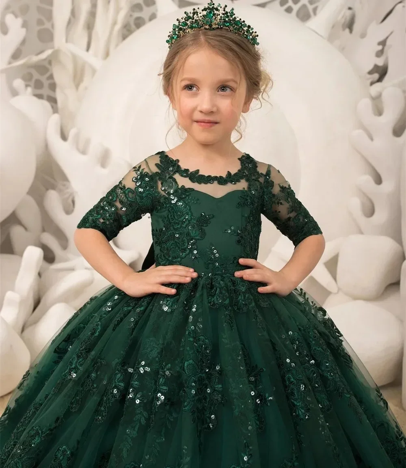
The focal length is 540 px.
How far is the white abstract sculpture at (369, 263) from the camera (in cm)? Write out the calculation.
Endpoints: (336, 267), (401, 267)
True span ~ 23.2 cm
Span in pixels = 401 - 336 = 65 px
Depth = focal length * true span / span in pixels = 540 * 23.2 / 65 = 192.7 cm
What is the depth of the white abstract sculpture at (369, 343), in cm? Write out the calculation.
Endpoints: (338, 304), (393, 381)
True span ~ 32.2 cm
Span in pixels = sqrt((393 - 338)**2 + (381 - 304)**2) = 95 px
Depth = focal length * true span / span in pixels = 540 * 32.2 / 95 = 183.0 cm
